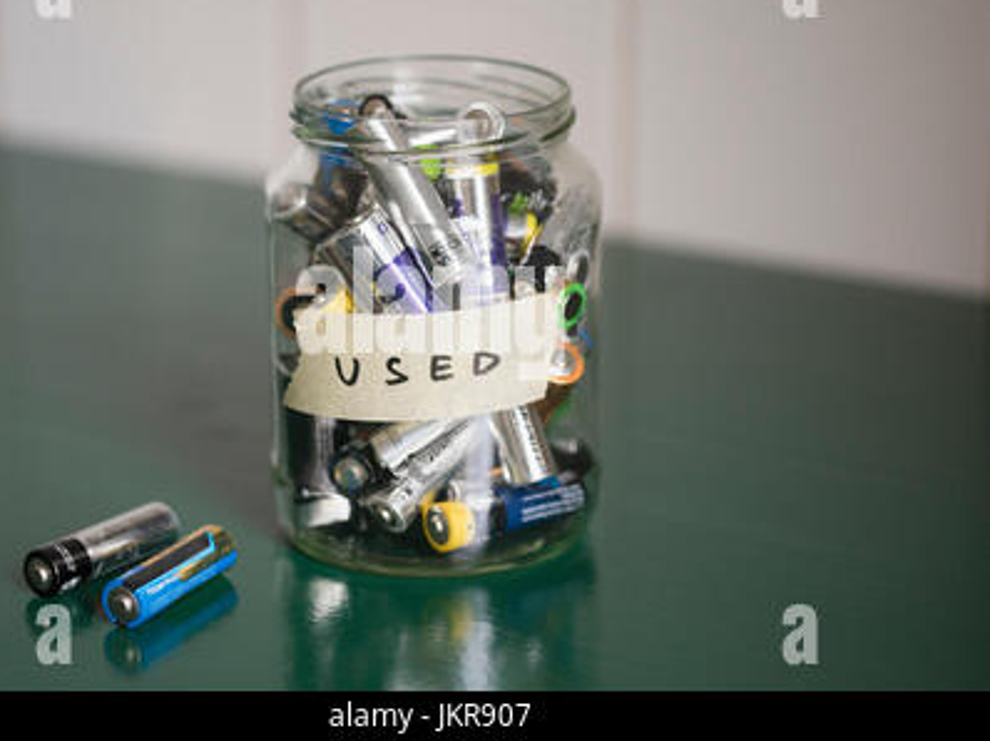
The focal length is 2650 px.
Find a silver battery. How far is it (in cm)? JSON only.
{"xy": [481, 197], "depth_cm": 63.4}
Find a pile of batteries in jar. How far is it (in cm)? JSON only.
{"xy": [429, 274], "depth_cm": 63.0}
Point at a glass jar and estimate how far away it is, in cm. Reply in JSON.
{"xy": [436, 317], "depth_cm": 62.9}
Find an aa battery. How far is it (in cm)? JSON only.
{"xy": [411, 197], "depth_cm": 62.5}
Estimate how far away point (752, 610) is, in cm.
63.0
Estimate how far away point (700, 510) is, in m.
0.686
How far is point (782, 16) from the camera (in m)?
0.844
